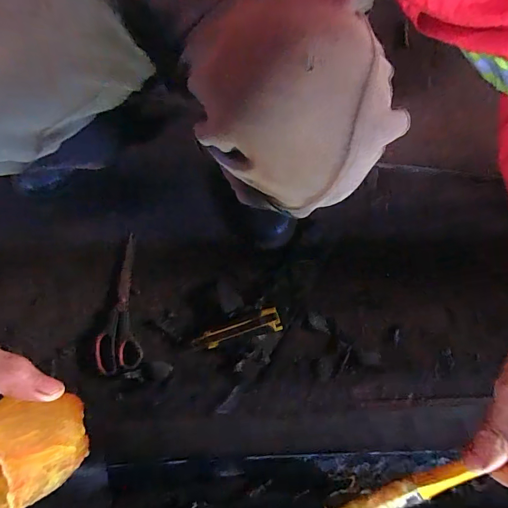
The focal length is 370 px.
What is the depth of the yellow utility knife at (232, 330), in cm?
59.5
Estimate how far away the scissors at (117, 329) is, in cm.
61.7
